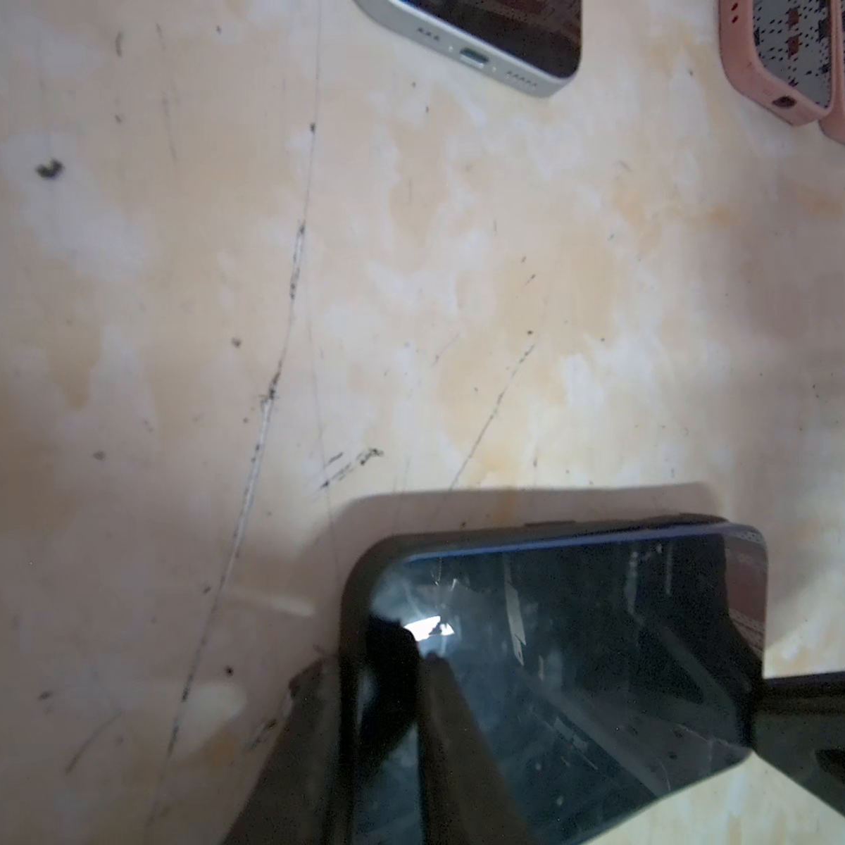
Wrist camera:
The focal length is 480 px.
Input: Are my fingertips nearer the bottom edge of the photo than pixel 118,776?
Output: No.
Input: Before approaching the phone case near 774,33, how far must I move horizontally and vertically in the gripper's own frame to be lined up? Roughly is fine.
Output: Move 16 cm to the right and 13 cm up.
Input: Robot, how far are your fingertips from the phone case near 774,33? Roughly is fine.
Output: Something like 26 cm.
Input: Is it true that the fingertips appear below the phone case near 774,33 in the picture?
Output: Yes.
